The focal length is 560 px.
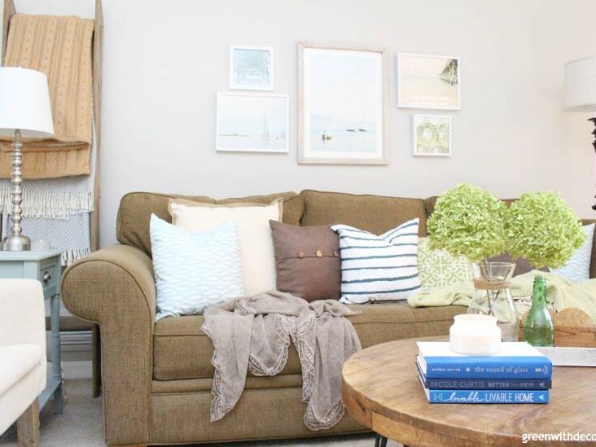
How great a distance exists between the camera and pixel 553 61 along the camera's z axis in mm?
3449

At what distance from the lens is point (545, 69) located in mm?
3434

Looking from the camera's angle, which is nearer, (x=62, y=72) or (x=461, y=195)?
(x=461, y=195)

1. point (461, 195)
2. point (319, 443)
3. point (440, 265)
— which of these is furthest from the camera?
point (440, 265)

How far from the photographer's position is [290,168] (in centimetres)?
309

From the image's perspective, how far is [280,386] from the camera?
1925 mm

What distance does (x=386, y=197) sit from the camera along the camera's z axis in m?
2.82

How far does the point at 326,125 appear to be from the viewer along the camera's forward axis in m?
3.12

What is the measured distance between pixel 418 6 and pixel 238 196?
1536 mm

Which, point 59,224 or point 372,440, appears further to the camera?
point 59,224

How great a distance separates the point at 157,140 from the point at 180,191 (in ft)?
0.96

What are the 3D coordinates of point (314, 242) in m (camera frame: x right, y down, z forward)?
(0.07, 0.08, 2.42)

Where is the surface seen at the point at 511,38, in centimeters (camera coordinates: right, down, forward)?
(129, -111, 338)

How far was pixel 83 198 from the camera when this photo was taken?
9.09 ft

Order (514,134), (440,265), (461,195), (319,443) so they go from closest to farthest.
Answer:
(461,195), (319,443), (440,265), (514,134)

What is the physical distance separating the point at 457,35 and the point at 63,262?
253 centimetres

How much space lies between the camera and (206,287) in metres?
2.13

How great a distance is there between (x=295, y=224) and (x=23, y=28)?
1.64 meters

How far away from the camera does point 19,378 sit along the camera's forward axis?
1.46 meters

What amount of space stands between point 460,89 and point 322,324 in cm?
197

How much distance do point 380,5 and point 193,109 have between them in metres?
1.24

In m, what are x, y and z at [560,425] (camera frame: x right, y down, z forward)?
(0.42, 0.32, 0.90)
